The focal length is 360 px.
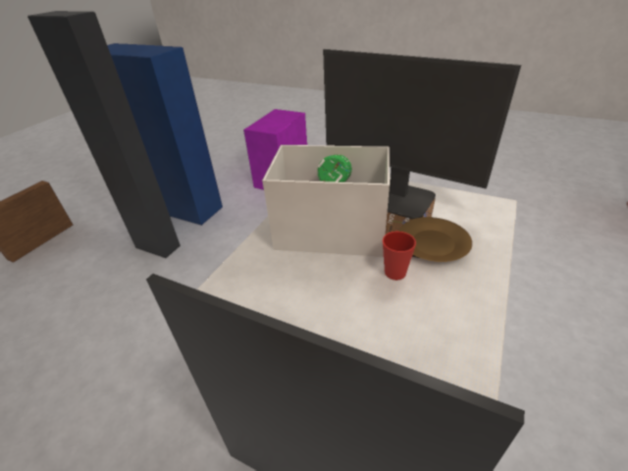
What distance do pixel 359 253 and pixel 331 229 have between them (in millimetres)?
108

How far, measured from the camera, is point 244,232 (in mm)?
2394

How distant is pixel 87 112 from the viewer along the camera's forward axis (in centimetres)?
171.9

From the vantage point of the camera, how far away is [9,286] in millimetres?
2107

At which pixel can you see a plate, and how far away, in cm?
[438,238], 100.7 cm

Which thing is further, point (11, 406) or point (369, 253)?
point (11, 406)

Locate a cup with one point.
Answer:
[397,259]

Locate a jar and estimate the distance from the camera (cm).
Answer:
[335, 169], 91.2 cm

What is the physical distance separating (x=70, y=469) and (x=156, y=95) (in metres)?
1.720

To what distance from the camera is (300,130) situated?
273.4 cm

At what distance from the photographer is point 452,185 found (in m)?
2.705

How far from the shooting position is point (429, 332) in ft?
2.545

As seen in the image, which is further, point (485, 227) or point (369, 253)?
point (485, 227)

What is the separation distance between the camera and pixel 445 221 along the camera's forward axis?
41.07 inches

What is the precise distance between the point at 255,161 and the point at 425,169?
1.796 metres

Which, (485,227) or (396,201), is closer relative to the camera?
(485,227)

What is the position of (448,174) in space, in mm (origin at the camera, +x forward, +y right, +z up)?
(1032, 382, 174)

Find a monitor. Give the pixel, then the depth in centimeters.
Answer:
(419, 117), 98.7 centimeters

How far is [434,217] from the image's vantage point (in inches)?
41.67

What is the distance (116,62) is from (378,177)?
1703mm

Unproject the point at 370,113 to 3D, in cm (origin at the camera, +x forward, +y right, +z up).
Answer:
(105.9, 16.4, 35.5)
